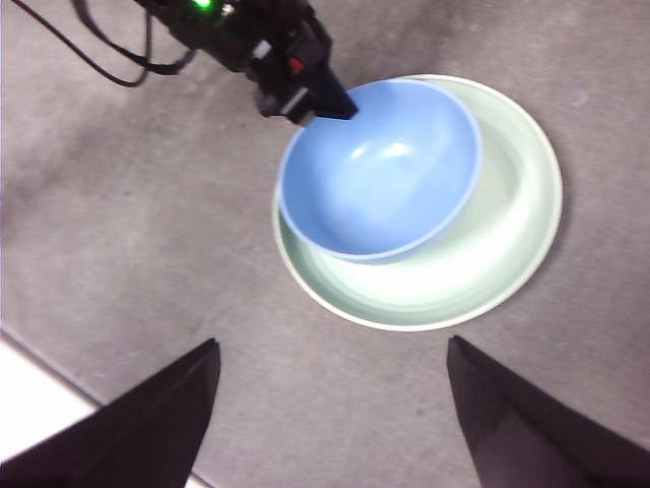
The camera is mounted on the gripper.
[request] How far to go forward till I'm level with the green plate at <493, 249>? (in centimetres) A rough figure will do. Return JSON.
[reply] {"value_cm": 19}
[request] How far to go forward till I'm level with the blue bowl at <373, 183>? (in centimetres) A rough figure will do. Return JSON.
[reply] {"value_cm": 24}
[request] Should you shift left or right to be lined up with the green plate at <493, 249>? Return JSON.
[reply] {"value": "right"}
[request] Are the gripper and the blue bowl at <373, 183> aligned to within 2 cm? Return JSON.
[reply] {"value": false}
